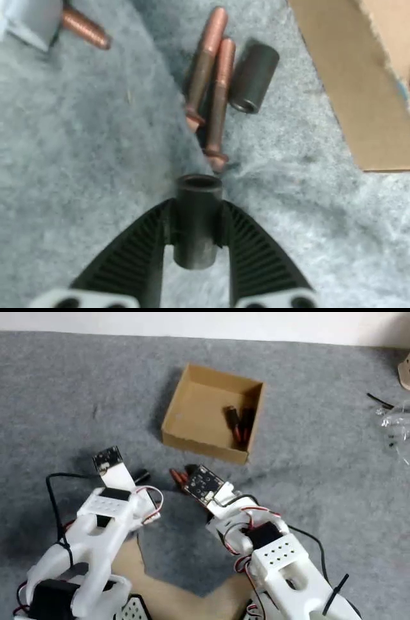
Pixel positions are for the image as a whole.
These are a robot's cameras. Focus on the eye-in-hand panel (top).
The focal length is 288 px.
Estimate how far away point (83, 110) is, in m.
0.147
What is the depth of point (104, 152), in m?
0.147
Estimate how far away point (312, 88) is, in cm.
17.8
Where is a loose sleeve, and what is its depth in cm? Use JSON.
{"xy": [254, 77], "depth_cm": 15.6}
